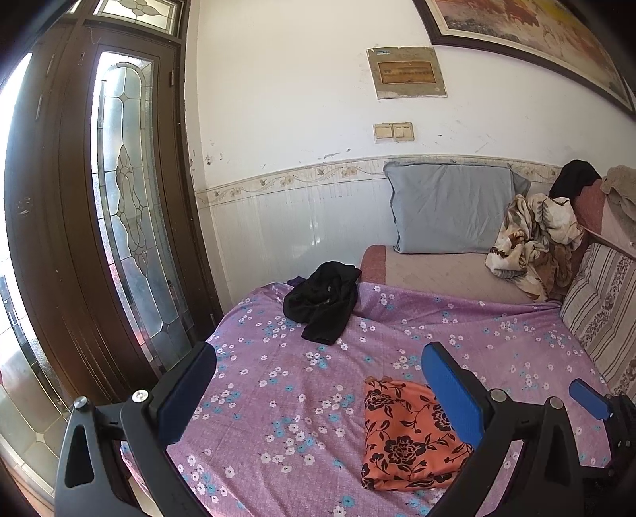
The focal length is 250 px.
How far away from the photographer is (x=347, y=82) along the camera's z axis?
852 mm

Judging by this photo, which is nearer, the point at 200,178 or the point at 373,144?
the point at 373,144

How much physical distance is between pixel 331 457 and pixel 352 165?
3.434 ft

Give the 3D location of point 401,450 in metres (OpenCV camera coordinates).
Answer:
(0.151, 0.314, 0.332)

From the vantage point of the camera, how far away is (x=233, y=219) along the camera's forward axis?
1.252 metres

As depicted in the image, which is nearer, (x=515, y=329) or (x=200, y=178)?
(x=515, y=329)

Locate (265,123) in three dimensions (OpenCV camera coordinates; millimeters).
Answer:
(-252, -742, 1017)

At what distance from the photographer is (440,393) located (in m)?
0.086

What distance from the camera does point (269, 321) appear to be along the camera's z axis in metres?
0.909

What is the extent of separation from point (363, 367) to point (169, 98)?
5.023 ft

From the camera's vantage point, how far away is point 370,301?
2.819 feet

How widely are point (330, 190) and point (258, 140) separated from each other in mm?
450

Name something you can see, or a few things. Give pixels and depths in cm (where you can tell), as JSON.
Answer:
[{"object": "brown glass door", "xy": [119, 223]}, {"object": "crumpled floral blanket", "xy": [532, 243]}, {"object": "crumpled black garment", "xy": [323, 300], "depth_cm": 90.3}, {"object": "grey pillow", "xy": [448, 211], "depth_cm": 83.3}]

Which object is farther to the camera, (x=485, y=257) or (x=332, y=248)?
(x=332, y=248)

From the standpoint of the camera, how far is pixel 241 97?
3.242ft

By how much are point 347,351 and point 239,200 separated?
0.934 metres

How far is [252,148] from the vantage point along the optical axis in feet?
3.553

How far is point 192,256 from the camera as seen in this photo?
1.181m
